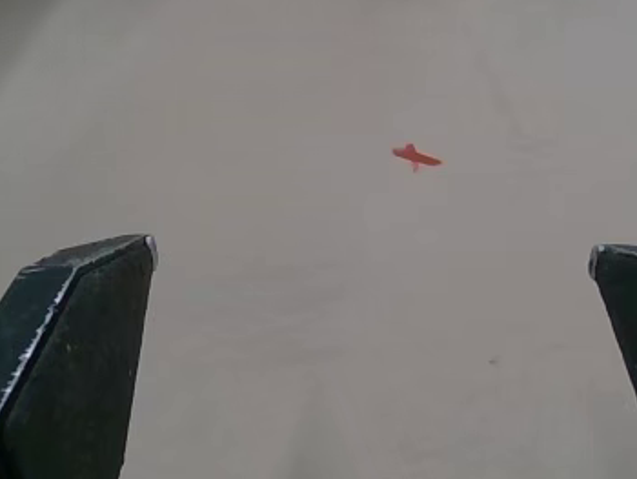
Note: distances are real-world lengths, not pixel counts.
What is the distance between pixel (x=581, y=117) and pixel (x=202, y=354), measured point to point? It comes to 15.5 cm.
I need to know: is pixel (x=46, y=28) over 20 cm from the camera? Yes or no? Yes
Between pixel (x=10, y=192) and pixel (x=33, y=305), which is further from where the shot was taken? Pixel (x=10, y=192) is more distant.
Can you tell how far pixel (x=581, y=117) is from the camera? Close to 25.3 cm.
